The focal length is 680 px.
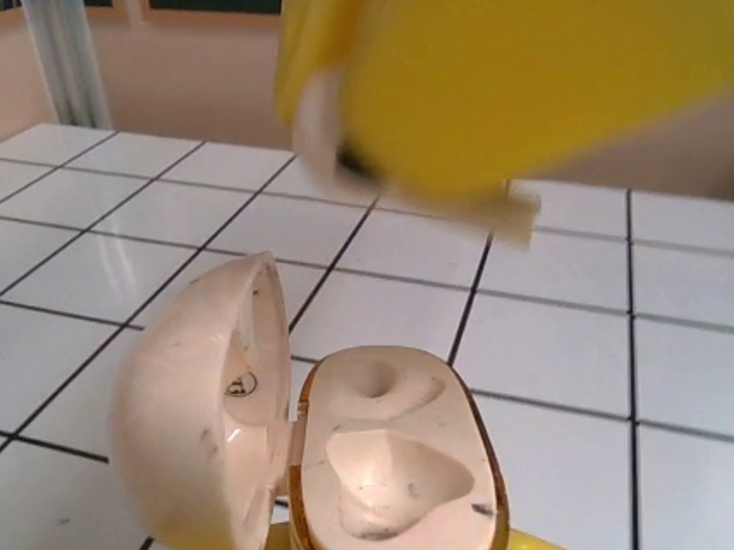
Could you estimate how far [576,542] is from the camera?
0.923 ft

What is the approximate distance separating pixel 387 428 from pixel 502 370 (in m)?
0.313

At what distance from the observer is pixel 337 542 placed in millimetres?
61

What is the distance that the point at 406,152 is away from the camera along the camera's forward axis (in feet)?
0.219

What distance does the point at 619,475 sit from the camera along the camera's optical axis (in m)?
0.312

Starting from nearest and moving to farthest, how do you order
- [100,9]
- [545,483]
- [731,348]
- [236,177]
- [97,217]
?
[545,483], [731,348], [97,217], [236,177], [100,9]

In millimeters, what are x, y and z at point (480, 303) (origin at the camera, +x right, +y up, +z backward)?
(73, -19, -437)

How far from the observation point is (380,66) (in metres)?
0.062

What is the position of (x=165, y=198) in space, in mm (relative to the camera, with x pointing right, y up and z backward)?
(-167, 63, -573)

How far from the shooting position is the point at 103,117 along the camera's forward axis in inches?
30.48

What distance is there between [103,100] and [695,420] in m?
0.683

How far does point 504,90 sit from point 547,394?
32.2cm

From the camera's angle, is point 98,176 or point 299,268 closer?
point 299,268

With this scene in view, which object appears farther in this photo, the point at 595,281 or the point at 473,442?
the point at 595,281

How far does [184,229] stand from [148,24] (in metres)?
0.301

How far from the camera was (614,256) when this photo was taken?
486 millimetres

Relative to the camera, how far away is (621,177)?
64.4cm
